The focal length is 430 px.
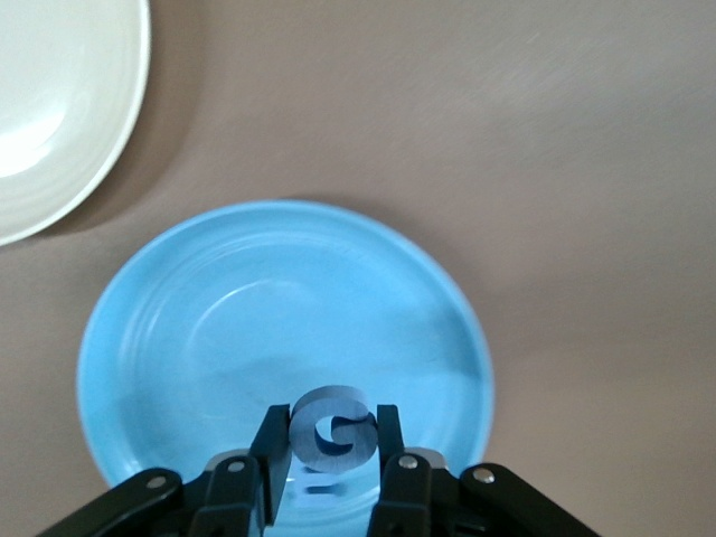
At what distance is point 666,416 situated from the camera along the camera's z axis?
0.239m

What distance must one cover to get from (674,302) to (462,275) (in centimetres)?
11.3

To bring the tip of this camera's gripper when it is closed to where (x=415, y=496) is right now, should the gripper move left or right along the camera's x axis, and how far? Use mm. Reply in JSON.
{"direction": "right", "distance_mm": 24}

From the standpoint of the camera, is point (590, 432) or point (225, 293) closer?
point (225, 293)

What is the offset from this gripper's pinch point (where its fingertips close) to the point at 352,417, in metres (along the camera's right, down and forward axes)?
(0.008, -0.010, -0.018)

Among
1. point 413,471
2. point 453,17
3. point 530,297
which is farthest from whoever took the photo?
point 530,297

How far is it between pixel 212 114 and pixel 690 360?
0.278 metres

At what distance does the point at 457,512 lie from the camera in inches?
4.09

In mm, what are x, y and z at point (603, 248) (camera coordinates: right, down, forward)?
(123, -11, 218)

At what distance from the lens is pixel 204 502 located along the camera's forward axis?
102 mm

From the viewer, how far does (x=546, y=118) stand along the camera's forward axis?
204 mm

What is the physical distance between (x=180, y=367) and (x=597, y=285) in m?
0.220

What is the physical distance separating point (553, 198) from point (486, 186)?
1.34 inches

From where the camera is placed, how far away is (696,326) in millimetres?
227

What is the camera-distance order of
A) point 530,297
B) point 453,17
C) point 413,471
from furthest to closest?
point 530,297, point 453,17, point 413,471

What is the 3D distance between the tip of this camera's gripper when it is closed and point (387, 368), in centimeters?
6.8

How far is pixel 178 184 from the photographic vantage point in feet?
0.690

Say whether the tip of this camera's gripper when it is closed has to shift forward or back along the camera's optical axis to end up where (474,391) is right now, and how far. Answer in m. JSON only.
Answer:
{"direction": "forward", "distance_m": 0.049}

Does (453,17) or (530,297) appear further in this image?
(530,297)

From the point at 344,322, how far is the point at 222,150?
103 mm

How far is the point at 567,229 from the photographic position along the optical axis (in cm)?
21.6

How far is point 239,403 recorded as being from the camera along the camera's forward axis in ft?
0.754

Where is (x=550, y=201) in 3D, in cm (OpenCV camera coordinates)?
(9.4, -3.4, 21.3)

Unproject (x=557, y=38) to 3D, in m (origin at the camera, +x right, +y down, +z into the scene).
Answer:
(0.090, -0.106, 0.197)

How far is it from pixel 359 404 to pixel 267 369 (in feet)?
0.308

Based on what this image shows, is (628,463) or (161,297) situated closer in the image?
(161,297)

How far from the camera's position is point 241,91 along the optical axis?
0.201 m
